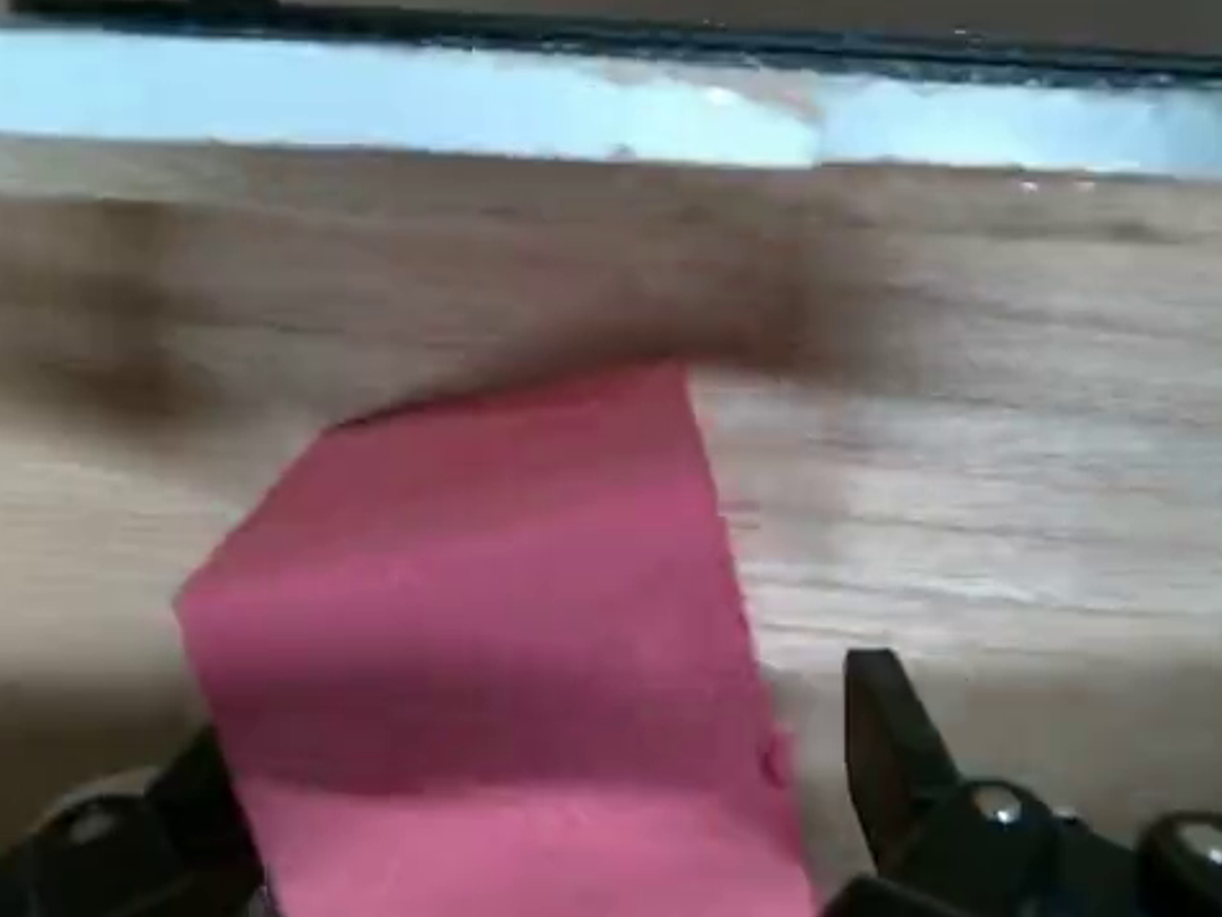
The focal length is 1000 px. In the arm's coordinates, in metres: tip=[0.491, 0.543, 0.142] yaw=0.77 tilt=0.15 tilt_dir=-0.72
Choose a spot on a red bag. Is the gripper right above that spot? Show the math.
Red bag: at (496, 671)
Spot straight below the gripper: (585, 663)
Error right in the image ≈ -0.007 m
Error up in the image ≈ 0.027 m
Image right, in the arm's axes = (cos(yaw), sin(yaw)) = (cos(0.77), sin(0.77)) = (0.718, 0.696)
Image up, in the arm's axes = (-sin(yaw), cos(yaw)) = (-0.696, 0.718)
Move = error right × image right + error up × image up = -0.007 × (0.718, 0.696) + 0.027 × (-0.696, 0.718) = (-0.024, 0.015) m
Target = tip + move = (0.491, 0.543) + (-0.024, 0.015) = (0.467, 0.558) m
Distance to move = √((-0.024)² + 0.015²) = 0.028 m
Lined up (within 0.02 m)? 0.028 ≥ 0.02, so no
